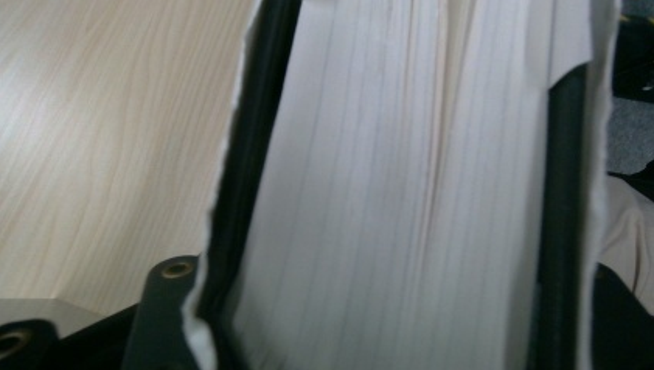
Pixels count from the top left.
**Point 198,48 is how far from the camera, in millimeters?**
308 millimeters

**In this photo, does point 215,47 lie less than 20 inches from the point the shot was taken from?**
Yes

